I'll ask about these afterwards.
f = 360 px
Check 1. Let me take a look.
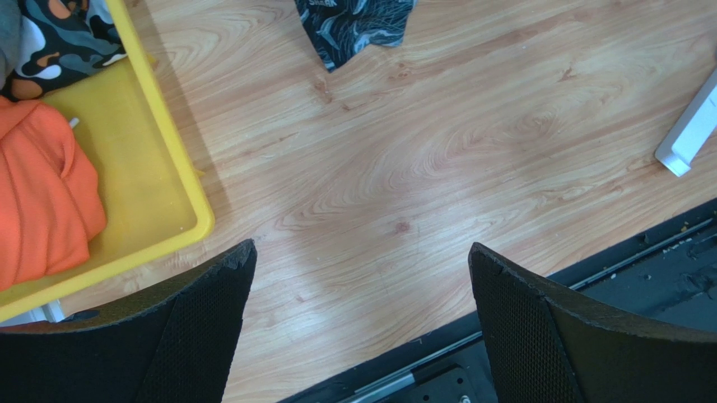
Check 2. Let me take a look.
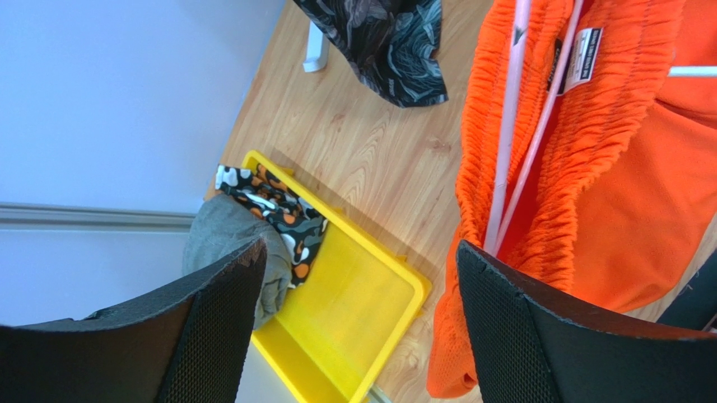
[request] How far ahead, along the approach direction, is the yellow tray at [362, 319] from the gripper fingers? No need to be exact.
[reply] 12 cm.
